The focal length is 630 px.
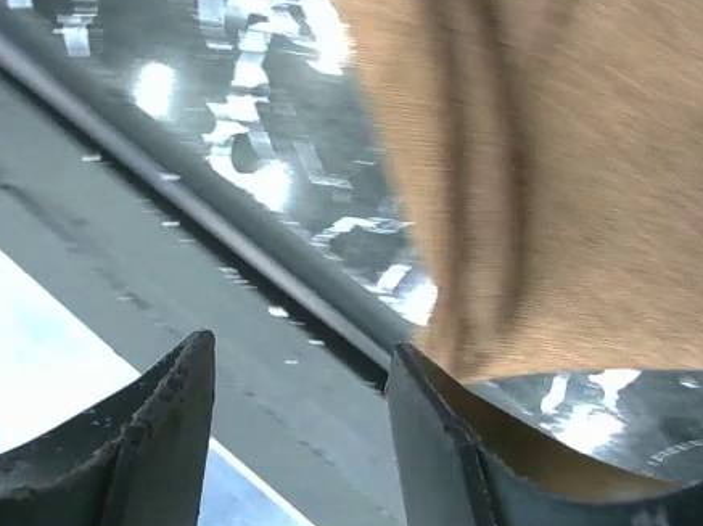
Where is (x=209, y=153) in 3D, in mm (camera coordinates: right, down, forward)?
(-57, -44, 249)

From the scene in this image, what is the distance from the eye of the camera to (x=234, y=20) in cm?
21.3

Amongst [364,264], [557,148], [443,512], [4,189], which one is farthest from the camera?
[4,189]

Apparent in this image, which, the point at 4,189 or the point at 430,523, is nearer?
the point at 430,523

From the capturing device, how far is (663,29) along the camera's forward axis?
153 mm

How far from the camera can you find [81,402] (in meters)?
0.415

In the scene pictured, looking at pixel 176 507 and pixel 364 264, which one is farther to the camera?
pixel 364 264

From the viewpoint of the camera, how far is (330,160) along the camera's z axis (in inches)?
8.80

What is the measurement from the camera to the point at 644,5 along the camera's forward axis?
0.153m

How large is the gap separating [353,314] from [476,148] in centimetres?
10.6

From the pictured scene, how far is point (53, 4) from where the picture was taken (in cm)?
24.7

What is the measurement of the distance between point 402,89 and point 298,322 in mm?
134

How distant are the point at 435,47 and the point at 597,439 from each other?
15.2cm

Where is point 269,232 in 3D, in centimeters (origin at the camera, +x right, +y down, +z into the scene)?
(-3.4, -1.3, 25.8)

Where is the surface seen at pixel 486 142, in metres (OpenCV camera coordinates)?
(0.037, -0.033, 0.175)

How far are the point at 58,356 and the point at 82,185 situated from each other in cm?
15.2

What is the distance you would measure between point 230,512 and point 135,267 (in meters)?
0.178

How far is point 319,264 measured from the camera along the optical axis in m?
0.254

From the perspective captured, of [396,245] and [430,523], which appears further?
[396,245]

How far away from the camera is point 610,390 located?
0.219 metres

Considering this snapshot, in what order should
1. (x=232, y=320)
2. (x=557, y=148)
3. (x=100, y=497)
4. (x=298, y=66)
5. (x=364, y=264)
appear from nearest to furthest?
(x=100, y=497) < (x=557, y=148) < (x=298, y=66) < (x=364, y=264) < (x=232, y=320)

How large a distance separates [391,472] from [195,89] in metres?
0.189

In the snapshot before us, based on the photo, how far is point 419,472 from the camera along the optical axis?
110 mm
